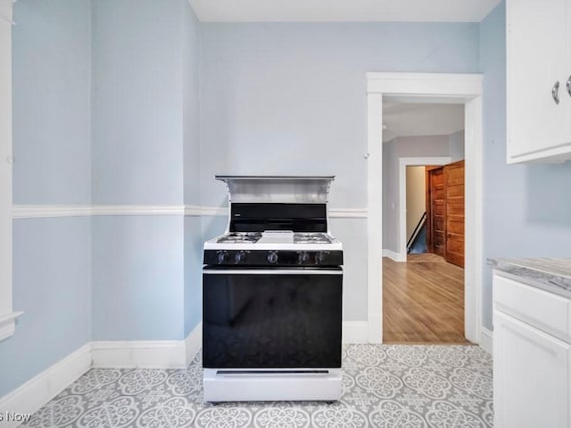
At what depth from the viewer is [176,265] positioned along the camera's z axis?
1.99 m

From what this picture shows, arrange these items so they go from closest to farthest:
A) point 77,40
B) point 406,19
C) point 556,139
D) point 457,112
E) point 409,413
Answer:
point 556,139
point 409,413
point 77,40
point 406,19
point 457,112

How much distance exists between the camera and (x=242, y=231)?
2.09m

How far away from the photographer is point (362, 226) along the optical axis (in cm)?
230

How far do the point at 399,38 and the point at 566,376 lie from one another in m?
2.42

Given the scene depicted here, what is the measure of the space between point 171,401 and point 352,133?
2212mm

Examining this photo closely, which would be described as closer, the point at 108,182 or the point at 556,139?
the point at 556,139

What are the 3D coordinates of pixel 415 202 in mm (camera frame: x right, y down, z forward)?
(3603, -318, 7579)

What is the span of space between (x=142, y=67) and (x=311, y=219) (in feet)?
5.23

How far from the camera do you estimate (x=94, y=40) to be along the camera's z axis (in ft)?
6.57

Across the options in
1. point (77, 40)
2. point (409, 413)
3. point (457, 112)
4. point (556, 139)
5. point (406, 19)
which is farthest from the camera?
point (457, 112)

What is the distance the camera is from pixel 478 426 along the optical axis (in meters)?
1.37

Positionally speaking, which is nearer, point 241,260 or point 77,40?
point 241,260

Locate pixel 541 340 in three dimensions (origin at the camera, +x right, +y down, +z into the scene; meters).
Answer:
(0.89, 0.44, 0.94)

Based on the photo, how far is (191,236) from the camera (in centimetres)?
213

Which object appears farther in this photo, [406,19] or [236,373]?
[406,19]

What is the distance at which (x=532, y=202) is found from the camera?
170 centimetres

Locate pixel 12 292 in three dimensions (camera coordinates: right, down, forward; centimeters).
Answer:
(-136, 39, 146)

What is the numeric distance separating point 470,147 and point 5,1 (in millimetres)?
3037

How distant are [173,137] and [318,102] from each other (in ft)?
3.81

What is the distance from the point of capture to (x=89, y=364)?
197 centimetres

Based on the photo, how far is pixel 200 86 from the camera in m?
2.34

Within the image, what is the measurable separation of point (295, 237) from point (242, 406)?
1.00 meters
